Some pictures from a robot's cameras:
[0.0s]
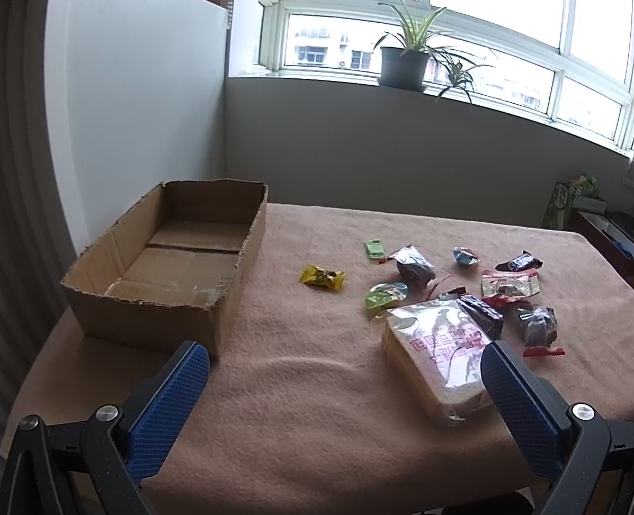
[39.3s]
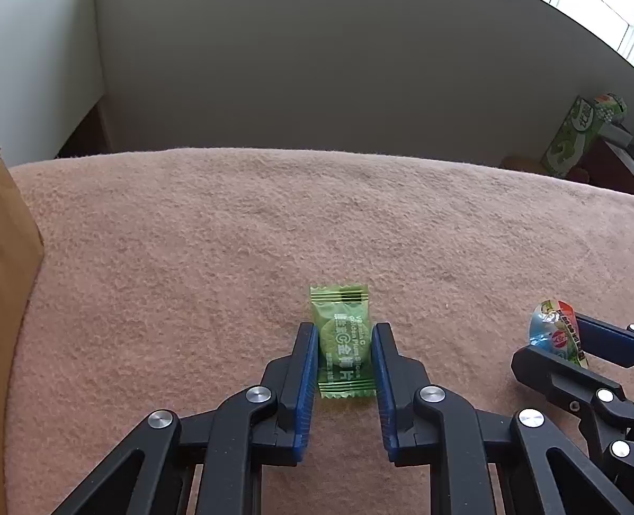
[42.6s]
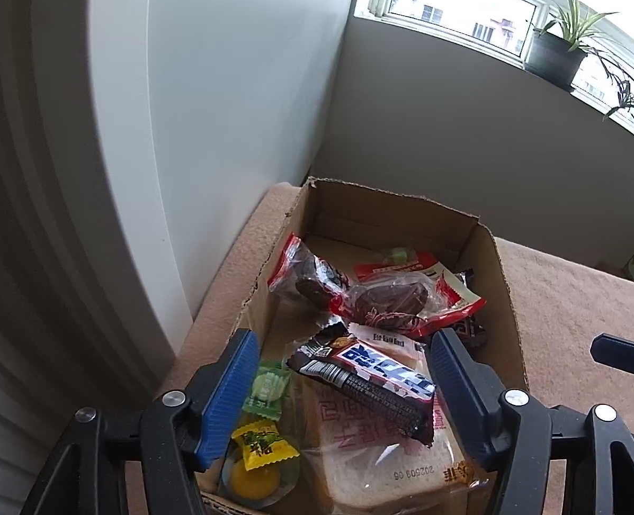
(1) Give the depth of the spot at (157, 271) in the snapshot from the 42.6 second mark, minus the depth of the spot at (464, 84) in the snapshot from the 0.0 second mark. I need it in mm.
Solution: -464
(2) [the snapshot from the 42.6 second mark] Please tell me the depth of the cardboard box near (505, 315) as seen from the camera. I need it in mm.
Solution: 199
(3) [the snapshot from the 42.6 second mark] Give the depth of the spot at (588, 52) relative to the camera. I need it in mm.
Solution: 436
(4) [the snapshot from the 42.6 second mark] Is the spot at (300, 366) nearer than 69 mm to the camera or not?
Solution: nope
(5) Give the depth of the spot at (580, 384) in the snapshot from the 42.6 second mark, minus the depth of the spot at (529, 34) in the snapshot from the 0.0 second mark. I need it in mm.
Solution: -982
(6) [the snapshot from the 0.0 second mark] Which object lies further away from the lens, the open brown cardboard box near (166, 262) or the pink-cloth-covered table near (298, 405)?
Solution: open brown cardboard box
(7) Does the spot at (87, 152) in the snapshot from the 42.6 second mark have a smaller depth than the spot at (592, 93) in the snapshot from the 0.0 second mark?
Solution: yep
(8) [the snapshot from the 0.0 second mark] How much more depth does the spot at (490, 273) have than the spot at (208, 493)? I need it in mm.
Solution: 232
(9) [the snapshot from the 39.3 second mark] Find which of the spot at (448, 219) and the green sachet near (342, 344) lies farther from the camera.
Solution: spot at (448, 219)
